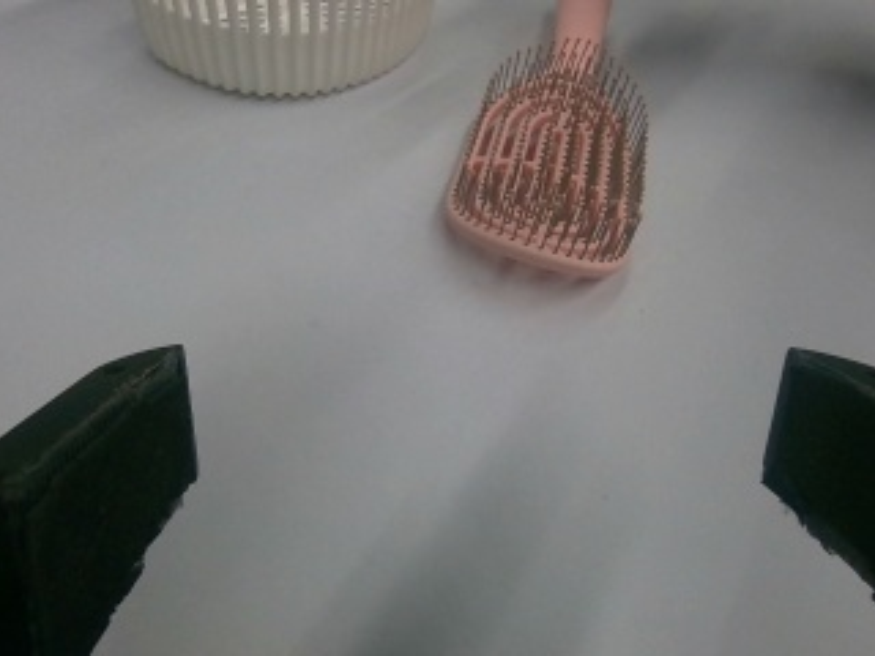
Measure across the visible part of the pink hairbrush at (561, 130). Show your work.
Real span ≈ 7.5 cm
Edge pixels: (485, 100), (643, 162)
Span in the image = √((643 − 485)² + (162 − 100)²) = 170 px
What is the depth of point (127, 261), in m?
0.200
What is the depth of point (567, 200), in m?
0.224
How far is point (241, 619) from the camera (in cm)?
14.0
